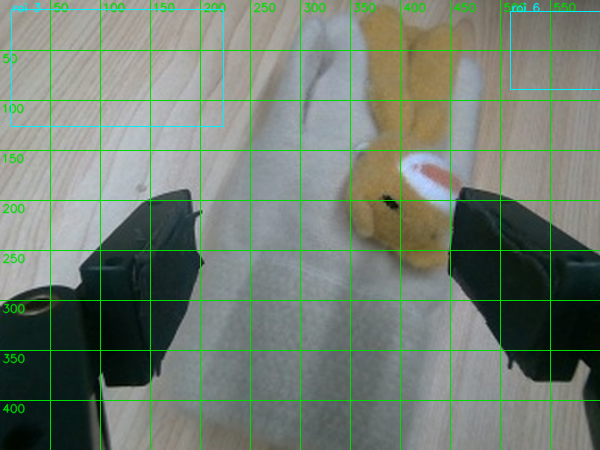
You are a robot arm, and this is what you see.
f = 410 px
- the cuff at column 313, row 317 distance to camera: 14.2 centimeters
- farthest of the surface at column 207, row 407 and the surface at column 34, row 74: The surface at column 34, row 74
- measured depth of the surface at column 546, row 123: 20.9 centimeters
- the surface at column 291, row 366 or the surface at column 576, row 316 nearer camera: The surface at column 576, row 316
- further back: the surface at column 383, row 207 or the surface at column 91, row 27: The surface at column 91, row 27
